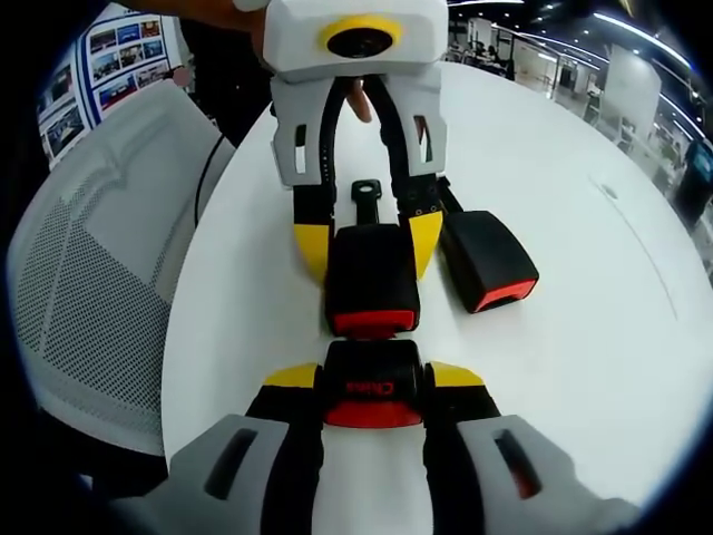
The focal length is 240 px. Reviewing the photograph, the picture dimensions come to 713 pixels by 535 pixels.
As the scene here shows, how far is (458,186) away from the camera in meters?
0.217

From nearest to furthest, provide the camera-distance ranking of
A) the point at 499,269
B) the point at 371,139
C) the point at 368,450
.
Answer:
the point at 368,450
the point at 499,269
the point at 371,139

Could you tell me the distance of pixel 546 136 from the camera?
33.3 centimetres

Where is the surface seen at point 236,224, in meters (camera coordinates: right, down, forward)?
(-0.127, -0.037, 0.209)

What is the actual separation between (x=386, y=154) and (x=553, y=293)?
0.764ft

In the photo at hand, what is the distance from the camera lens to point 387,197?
0.210m

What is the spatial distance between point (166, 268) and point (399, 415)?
0.265 m

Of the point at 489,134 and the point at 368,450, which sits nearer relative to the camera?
the point at 368,450

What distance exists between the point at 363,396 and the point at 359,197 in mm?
159

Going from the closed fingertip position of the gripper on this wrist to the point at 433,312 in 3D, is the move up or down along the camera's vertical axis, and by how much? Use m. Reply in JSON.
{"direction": "up", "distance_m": 0.030}

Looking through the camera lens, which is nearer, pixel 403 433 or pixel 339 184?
pixel 403 433

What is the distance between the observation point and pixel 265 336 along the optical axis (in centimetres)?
13.9

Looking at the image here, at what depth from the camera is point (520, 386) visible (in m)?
0.105

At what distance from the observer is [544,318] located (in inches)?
5.06

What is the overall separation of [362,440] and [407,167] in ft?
0.496

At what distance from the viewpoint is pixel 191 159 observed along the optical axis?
0.801ft

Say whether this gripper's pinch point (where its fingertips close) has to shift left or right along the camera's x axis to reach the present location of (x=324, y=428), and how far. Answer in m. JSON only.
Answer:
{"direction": "left", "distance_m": 0.025}

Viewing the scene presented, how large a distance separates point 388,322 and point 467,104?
0.548 metres

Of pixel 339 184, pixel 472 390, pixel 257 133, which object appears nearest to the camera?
pixel 472 390

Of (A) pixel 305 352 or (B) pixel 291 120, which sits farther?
(A) pixel 305 352

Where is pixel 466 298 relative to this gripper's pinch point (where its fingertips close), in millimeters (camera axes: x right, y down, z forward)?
(60, -39, 12)

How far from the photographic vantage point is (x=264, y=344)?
13.5 centimetres

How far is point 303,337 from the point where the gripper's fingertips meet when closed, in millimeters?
46

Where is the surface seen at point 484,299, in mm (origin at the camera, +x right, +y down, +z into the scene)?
(69, 21, 122)

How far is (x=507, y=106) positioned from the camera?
44.2cm

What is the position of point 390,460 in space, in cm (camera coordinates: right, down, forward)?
(1.4, 10.5, 9.1)

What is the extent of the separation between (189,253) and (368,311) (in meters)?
0.197
